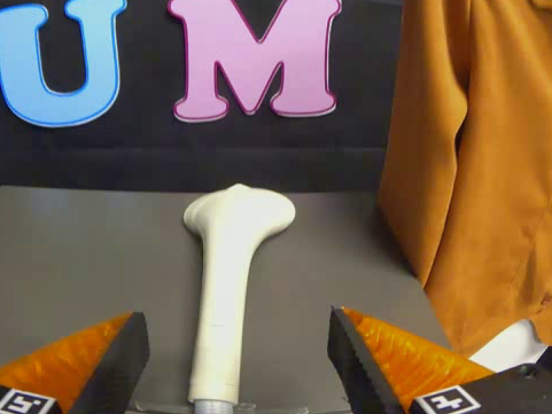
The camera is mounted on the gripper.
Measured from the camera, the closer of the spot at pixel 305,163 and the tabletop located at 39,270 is the tabletop located at 39,270.
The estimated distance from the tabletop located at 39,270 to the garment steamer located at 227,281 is 20.5 cm.
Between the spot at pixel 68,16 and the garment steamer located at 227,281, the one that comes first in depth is the garment steamer located at 227,281.
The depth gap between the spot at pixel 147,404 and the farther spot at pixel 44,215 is 18.8 cm.
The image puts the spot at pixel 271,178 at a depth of 88.7 cm.
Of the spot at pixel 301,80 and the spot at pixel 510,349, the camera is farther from the spot at pixel 301,80.
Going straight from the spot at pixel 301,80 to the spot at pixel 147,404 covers 72.0 cm.
